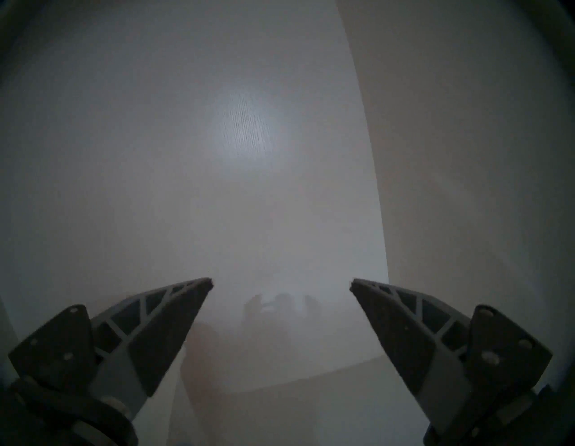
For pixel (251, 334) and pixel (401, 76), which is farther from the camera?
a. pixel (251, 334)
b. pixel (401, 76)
a. pixel (251, 334)
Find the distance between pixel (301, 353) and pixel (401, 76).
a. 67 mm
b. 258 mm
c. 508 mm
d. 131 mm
c. 508 mm
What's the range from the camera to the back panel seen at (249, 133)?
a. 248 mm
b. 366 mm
b. 366 mm
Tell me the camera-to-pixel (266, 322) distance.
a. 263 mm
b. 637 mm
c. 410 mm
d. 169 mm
c. 410 mm
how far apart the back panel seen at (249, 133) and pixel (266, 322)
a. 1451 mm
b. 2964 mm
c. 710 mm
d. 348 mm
d. 348 mm
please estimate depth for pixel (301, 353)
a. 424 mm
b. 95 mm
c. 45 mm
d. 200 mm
a. 424 mm
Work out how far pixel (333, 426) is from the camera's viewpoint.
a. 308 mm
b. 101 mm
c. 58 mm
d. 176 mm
a. 308 mm
